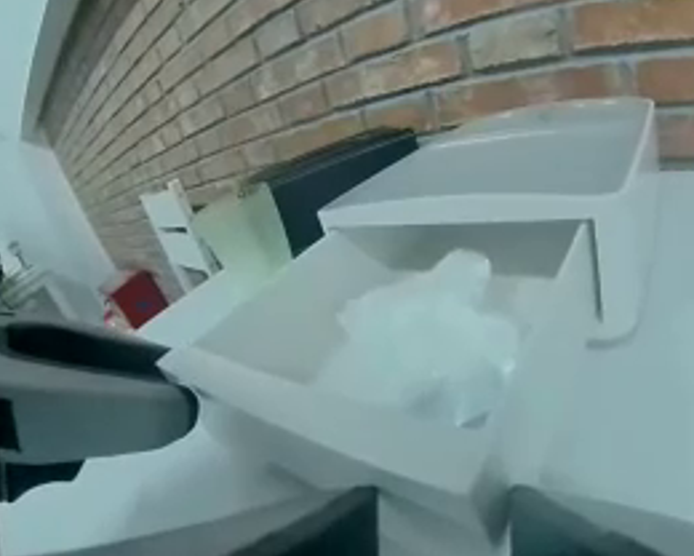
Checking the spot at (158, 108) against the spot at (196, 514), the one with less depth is the spot at (196, 514).
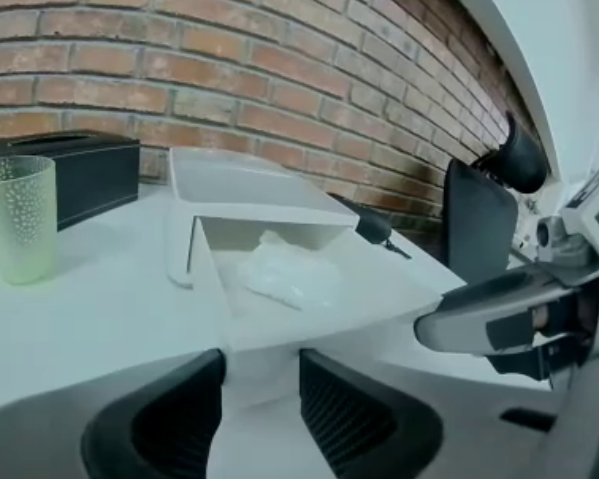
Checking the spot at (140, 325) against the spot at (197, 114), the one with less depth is the spot at (140, 325).
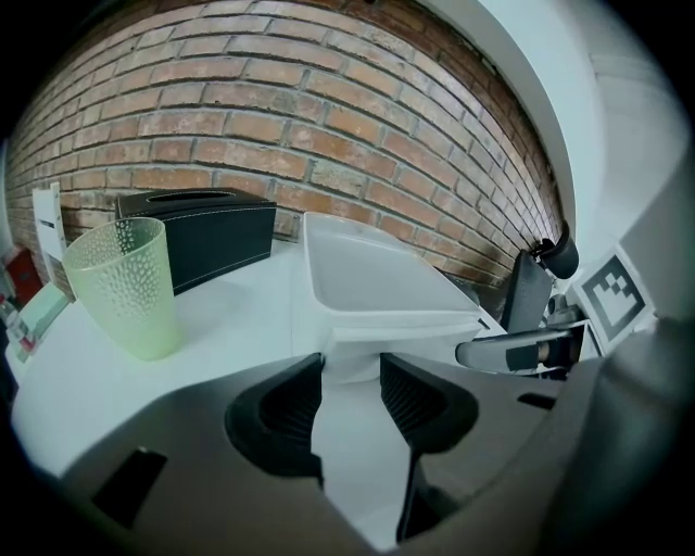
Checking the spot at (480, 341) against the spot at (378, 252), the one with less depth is the spot at (480, 341).
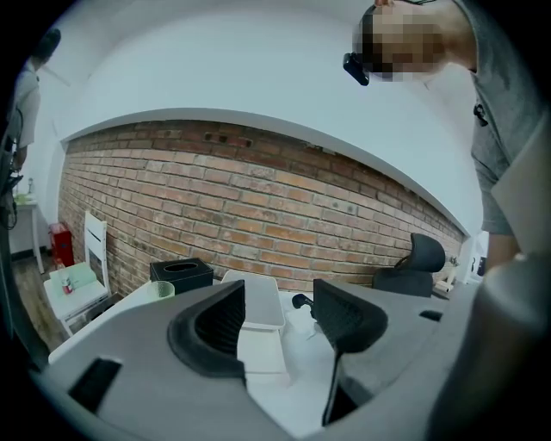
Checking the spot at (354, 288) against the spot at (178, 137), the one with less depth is the spot at (354, 288).
